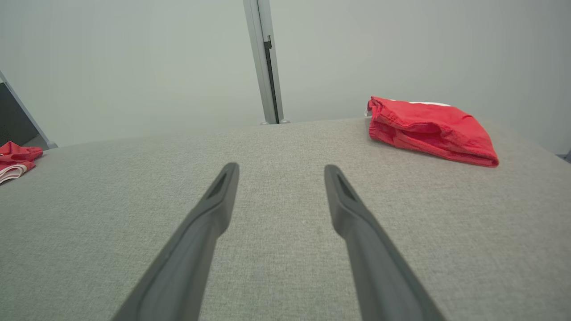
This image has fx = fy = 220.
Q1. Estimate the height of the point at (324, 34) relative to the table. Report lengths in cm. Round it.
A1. Its height is 10cm.

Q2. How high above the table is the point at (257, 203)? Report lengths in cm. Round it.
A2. It's 0cm up.

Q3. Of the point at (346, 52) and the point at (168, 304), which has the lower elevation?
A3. It's the point at (346, 52).

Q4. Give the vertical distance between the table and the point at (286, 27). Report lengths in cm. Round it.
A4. Its height is 12cm.

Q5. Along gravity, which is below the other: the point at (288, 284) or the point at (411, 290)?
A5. It's the point at (288, 284).

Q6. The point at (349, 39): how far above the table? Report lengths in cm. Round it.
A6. It's 8cm up.

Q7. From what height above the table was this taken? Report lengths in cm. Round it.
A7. It's 18cm up.

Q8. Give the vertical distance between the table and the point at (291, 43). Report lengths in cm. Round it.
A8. It's 9cm up.

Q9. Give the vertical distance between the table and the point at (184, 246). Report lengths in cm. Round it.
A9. It's 12cm up.

